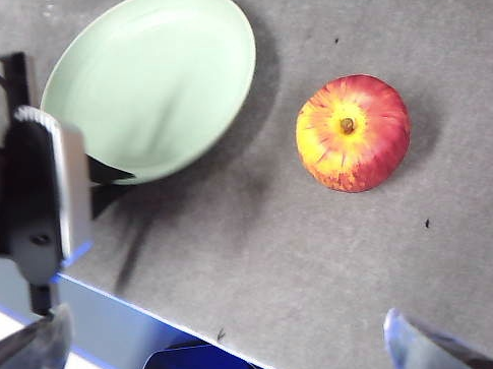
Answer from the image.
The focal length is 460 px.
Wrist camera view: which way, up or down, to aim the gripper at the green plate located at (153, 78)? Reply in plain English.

Up from the camera's view.

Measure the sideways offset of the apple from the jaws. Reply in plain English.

Close to 0.074 m to the right.

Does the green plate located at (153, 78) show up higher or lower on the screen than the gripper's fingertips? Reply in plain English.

In the photo, the green plate located at (153, 78) appears higher than the gripper's fingertips.

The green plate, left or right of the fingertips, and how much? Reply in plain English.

My estimate is 0.071 m to the left.

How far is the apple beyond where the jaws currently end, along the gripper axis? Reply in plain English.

The apple: 0.163 m.

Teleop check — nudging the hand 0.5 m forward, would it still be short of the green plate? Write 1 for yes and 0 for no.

0

